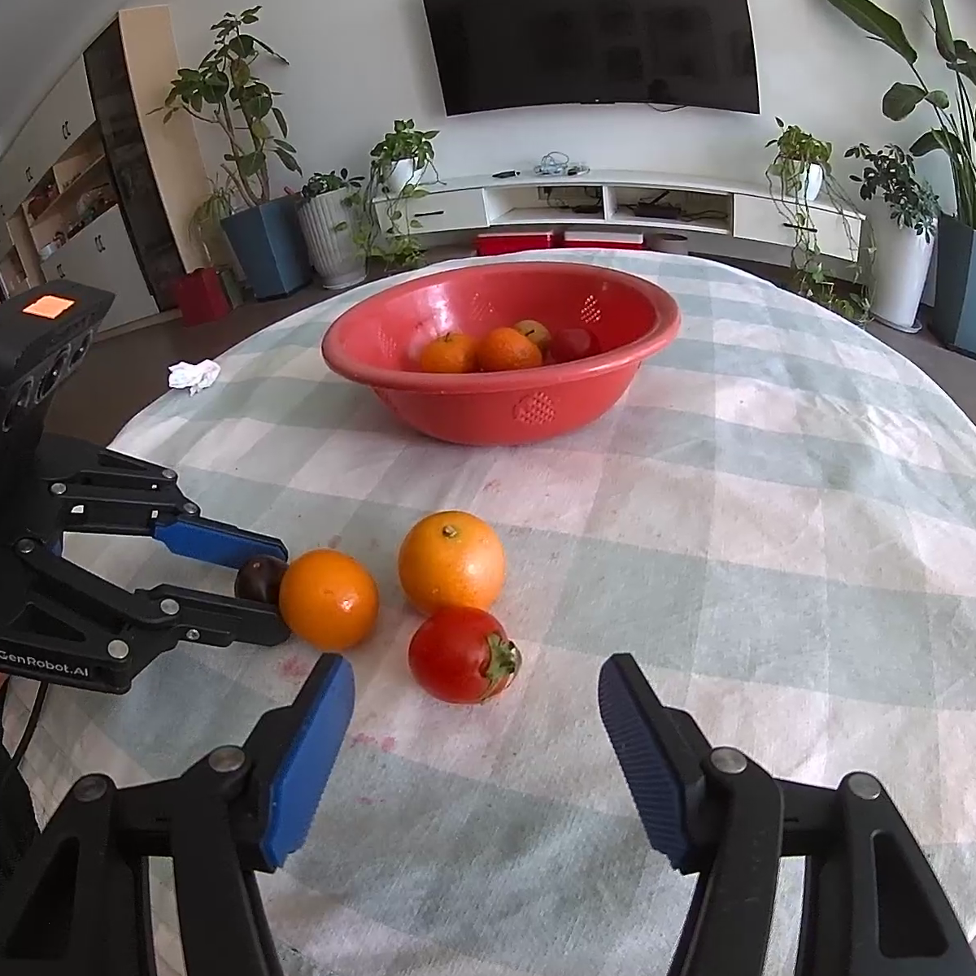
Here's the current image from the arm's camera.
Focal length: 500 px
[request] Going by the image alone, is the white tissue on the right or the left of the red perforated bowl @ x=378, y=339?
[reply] left
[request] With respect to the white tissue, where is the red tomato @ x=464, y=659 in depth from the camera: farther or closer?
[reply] closer
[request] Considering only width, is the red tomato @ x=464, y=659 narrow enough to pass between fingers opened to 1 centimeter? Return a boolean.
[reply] False
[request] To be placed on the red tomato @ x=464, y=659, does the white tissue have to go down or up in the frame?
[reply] down
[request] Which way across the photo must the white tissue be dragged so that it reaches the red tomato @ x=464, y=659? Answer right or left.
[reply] right
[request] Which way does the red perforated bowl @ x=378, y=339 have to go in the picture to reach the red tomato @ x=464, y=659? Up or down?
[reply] down
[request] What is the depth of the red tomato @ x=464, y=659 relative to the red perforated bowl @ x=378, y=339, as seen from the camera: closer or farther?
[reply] closer
